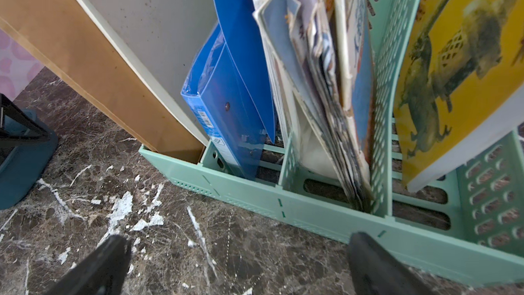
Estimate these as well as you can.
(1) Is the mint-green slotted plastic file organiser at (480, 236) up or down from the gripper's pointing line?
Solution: In the tool frame, the vertical direction toward the mint-green slotted plastic file organiser at (480, 236) is down.
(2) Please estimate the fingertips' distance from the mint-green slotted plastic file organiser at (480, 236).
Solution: Around 23.1 centimetres to the mint-green slotted plastic file organiser.
